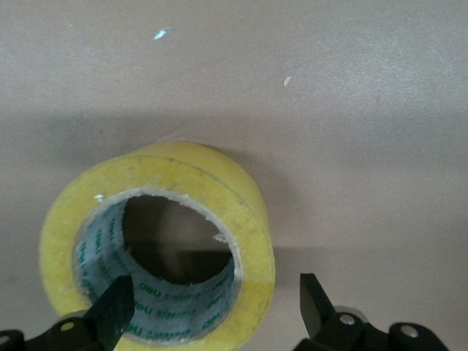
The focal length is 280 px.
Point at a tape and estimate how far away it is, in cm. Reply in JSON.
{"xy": [215, 314], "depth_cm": 14.5}
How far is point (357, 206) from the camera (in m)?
0.162
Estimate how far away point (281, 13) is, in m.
0.141
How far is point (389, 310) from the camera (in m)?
0.176
